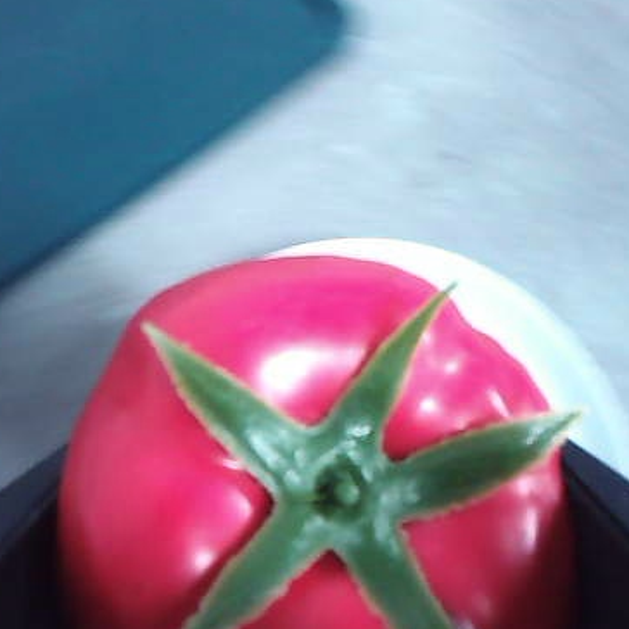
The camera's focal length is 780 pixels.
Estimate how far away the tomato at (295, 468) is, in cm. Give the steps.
Actual span ≈ 6.3 cm
Edges: (64, 468), (559, 468)
Apparent span = 559 − 64 = 495 px
Distance from the camera = focal length × actual span ÷ apparent span = 780 × 6.3 ÷ 495 = 9.9 cm
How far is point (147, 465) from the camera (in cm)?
9.5
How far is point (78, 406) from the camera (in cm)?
27.8
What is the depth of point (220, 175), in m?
0.340
